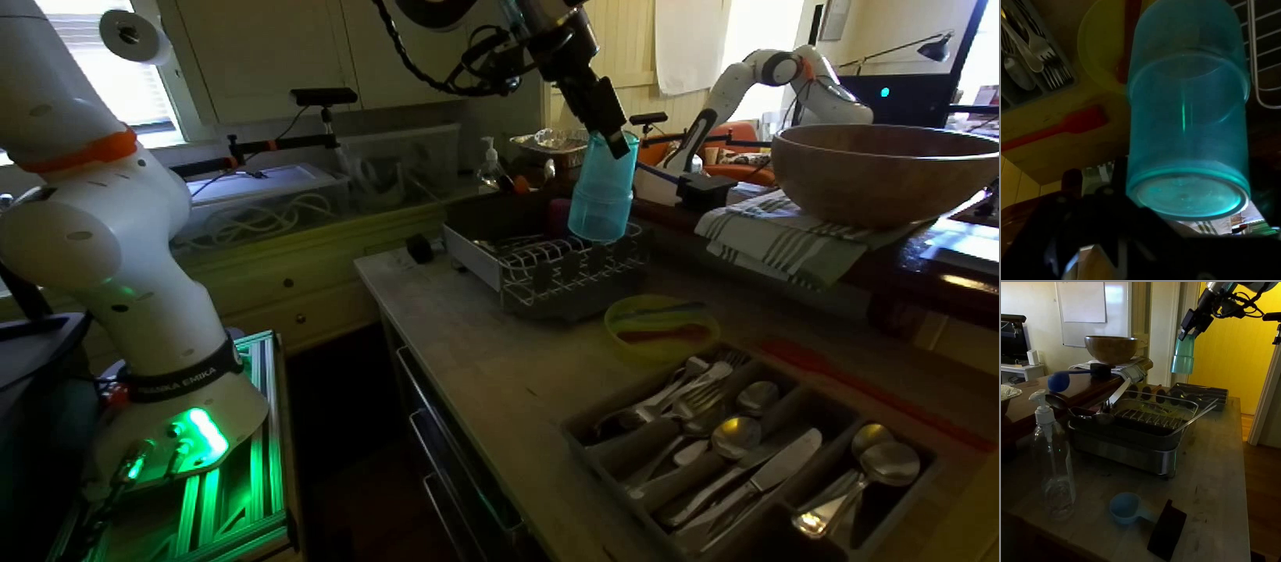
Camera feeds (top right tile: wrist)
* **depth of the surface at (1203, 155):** 136 millimetres
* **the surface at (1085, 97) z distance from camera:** 522 millimetres
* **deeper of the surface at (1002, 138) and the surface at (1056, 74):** The surface at (1002, 138)
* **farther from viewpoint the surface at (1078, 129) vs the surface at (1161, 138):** The surface at (1078, 129)
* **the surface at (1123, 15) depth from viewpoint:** 411 millimetres
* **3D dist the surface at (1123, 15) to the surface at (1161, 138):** 323 millimetres
